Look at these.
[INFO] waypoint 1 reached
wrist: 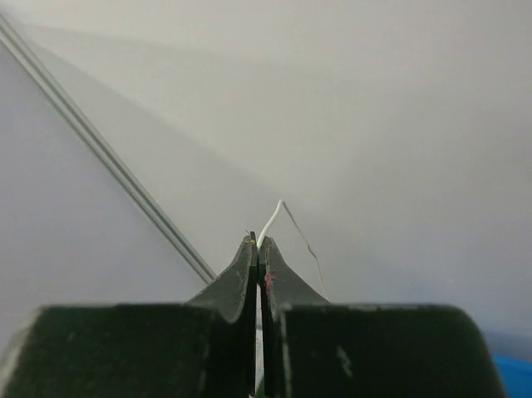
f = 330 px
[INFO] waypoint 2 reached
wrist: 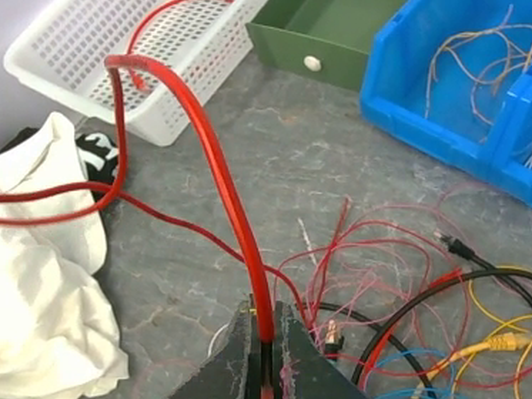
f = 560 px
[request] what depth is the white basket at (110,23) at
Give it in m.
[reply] Approximately 0.798 meters
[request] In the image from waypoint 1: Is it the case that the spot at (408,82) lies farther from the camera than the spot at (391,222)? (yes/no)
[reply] No
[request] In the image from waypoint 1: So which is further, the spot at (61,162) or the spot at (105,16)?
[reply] The spot at (61,162)
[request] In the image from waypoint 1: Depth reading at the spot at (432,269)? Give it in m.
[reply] Approximately 0.500 meters
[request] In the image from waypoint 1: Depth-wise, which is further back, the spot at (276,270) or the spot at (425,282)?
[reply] The spot at (425,282)
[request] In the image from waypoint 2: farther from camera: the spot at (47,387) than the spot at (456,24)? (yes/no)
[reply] No
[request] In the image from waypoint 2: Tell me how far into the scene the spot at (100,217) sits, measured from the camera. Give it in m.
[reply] Approximately 0.668 meters
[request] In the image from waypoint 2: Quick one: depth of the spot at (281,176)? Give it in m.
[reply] Approximately 0.631 meters
